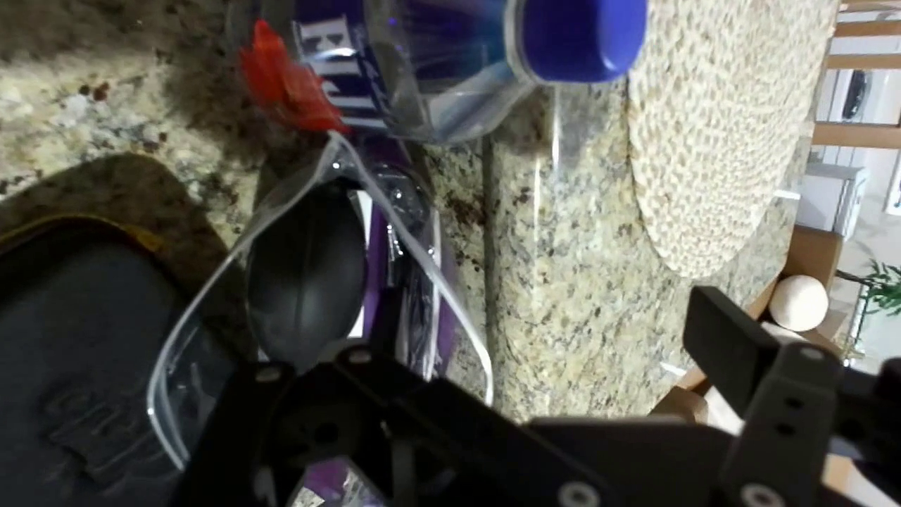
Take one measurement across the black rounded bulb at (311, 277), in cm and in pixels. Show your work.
Physical size ≈ 6.2 cm
Opposite edges: (252, 330), (364, 232)
Size in the image = √((364 - 252)² + (330 - 232)²) = 149 px
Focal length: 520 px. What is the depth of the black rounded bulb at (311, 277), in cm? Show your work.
Distance = focal length · physical size / size in the image = 520 · 6.2 / 149 = 21.6 cm
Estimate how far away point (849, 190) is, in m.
2.723
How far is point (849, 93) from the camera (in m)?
2.795
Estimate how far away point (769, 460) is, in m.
0.076
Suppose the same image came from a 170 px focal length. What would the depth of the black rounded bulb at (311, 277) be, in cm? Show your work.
Distance = focal length · physical size / size in the image = 170 · 6.2 / 149 = 7.1 cm
